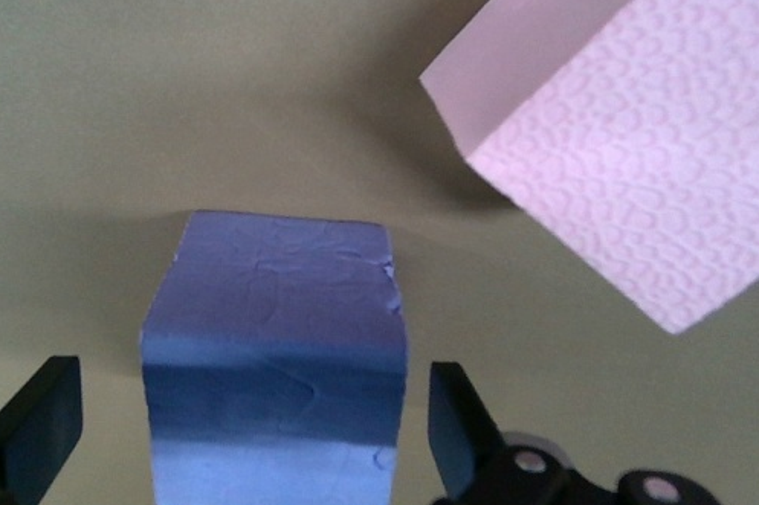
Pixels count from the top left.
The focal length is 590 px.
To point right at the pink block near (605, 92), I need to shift 6.3 centimeters to the right and 8.0 centimeters up.
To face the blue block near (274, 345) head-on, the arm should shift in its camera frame up.
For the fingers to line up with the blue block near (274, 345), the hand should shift 0.6 centimeters to the right.
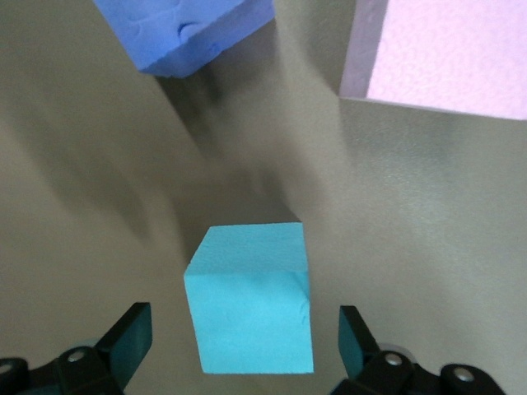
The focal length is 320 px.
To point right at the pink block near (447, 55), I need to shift 7.2 centimeters to the right and 11.6 centimeters up.
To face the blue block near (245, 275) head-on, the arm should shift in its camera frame up.
